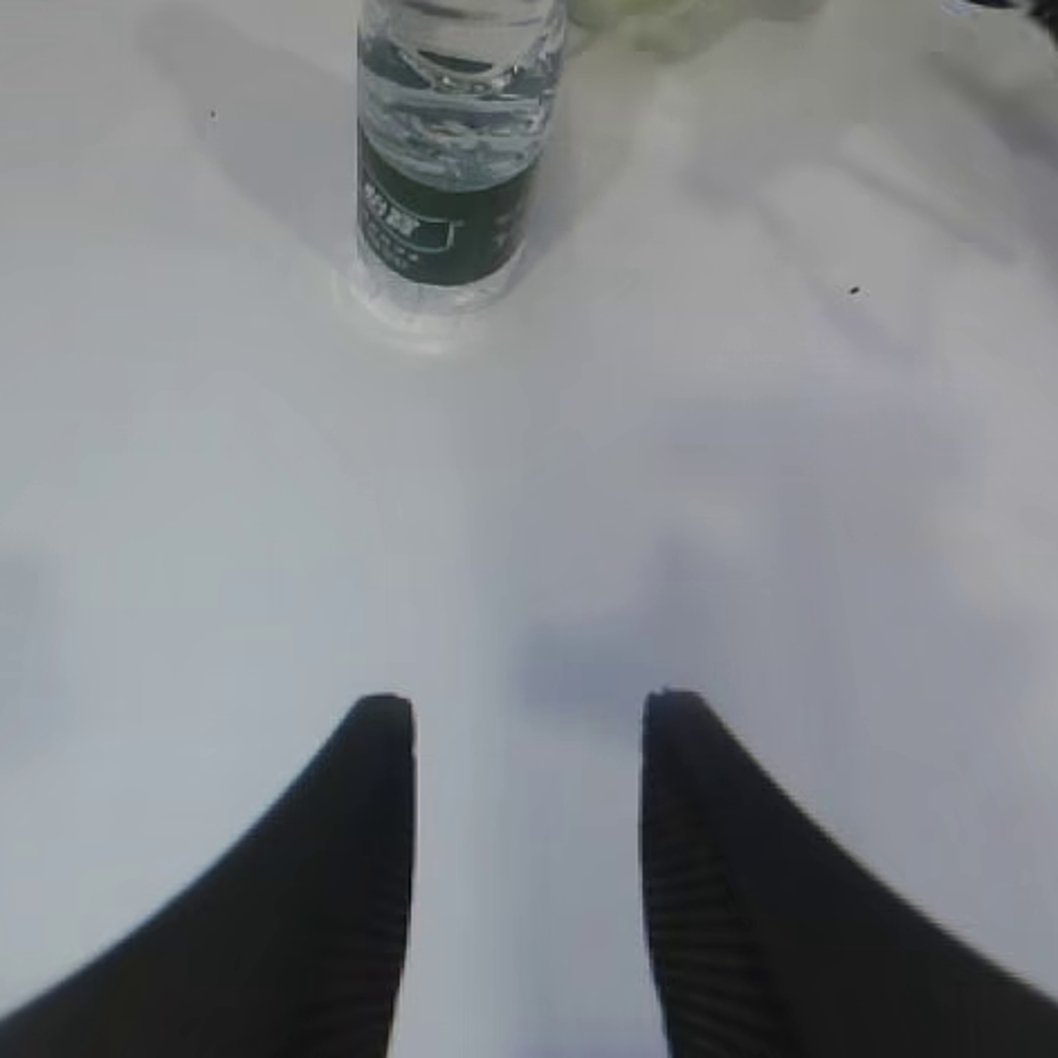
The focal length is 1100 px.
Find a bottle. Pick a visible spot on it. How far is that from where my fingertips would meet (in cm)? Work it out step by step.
Where the fingertips would meet: pixel (531, 773), depth ≈ 12.0 cm
Bottle: pixel (459, 138), depth ≈ 30.9 cm
Ahead = object depth - fingertip depth = 30.9 - 12.0 = 18.9 cm
Right of the fingertips ≈ -1.7 cm
Down from the fingertips ≈ -12.8 cm
Distance = √(ahead² + right² + down²) = √(18.9² + (-1.7)² + (-12.8)²) = 22.9 cm
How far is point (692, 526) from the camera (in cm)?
38.6
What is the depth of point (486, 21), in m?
0.279
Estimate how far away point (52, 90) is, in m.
0.409
